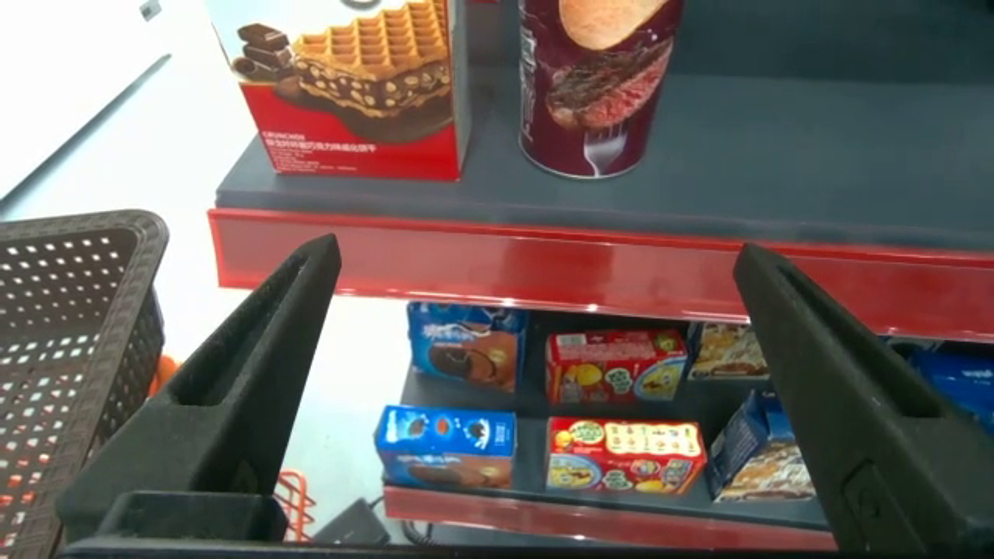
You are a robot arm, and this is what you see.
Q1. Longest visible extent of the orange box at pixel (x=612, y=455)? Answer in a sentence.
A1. Measured along its longest side, the orange box at pixel (x=612, y=455) is about 14.4 centimeters.

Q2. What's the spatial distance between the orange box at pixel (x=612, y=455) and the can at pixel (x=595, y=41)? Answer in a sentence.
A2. Going straight from the orange box at pixel (x=612, y=455) to the can at pixel (x=595, y=41) covers 37.7 centimeters.

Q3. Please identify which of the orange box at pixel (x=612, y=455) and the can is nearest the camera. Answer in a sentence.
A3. For the orange box at pixel (x=612, y=455) versus the can, closer to the camera is the can.

